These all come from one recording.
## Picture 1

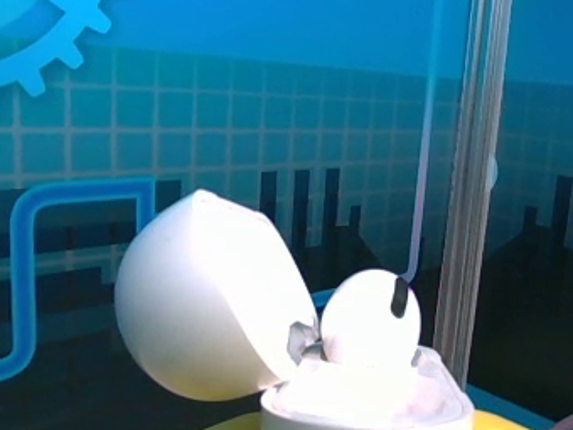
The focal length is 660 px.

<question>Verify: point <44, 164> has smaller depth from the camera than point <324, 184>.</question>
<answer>yes</answer>
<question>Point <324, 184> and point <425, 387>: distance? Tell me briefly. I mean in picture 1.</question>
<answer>Looks like 638 millimeters.</answer>
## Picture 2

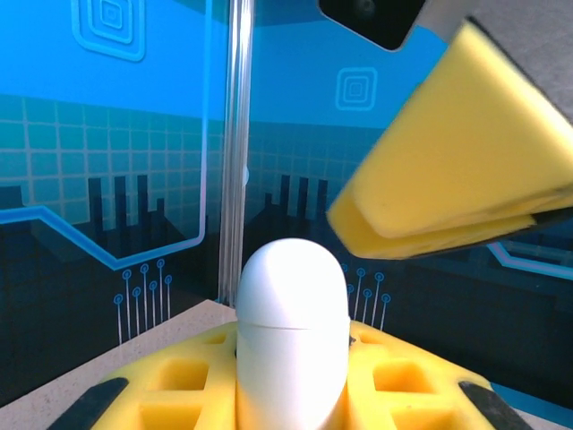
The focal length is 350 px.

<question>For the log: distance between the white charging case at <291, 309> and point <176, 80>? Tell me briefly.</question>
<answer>~654 millimeters</answer>
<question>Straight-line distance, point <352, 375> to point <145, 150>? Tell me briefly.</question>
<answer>Straight line: 604 millimeters.</answer>
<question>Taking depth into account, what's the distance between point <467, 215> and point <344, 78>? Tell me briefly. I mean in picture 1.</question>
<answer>About 267 millimeters apart.</answer>
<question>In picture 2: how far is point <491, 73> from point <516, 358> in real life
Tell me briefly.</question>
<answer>That's roughly 668 millimeters.</answer>
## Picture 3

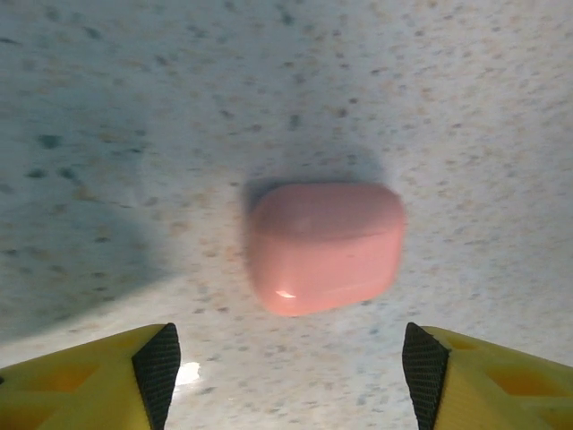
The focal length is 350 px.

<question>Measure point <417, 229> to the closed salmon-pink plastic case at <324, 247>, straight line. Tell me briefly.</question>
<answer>~70 millimeters</answer>
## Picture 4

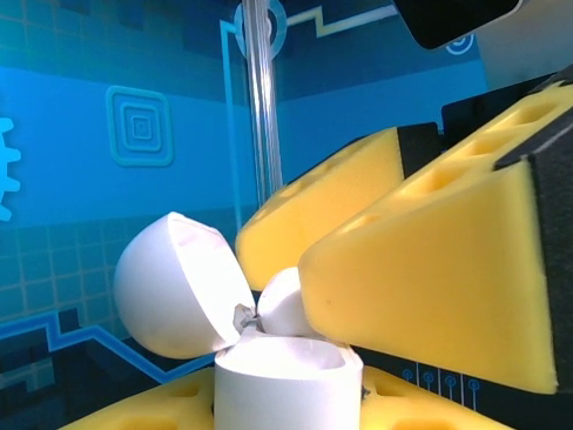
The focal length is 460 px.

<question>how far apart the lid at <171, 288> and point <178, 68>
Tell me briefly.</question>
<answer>Close to 756 millimeters.</answer>
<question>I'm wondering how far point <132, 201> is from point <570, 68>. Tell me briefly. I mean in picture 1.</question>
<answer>Looks like 513 millimeters.</answer>
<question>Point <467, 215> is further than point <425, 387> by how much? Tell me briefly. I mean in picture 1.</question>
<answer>766 millimeters behind.</answer>
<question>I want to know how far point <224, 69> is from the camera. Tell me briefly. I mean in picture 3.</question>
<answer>105 millimeters from the camera.</answer>
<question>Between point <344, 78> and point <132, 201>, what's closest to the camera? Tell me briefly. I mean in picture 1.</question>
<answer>The closer one is point <132, 201>.</answer>
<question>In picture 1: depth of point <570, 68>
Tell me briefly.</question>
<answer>About 734 millimeters.</answer>
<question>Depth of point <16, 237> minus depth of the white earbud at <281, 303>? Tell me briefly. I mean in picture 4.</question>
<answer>by 454 millimeters</answer>
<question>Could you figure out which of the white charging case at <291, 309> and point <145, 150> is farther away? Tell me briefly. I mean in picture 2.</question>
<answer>Point <145, 150> is farther.</answer>
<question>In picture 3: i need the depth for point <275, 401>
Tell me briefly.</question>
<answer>Around 141 millimeters.</answer>
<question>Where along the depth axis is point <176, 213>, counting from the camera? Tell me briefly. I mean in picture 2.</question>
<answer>Somewhere near 677 millimeters.</answer>
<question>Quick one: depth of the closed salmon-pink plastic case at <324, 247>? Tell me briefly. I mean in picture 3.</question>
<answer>Looks like 110 millimeters.</answer>
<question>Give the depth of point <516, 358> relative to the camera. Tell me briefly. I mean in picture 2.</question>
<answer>It's 568 millimeters away.</answer>
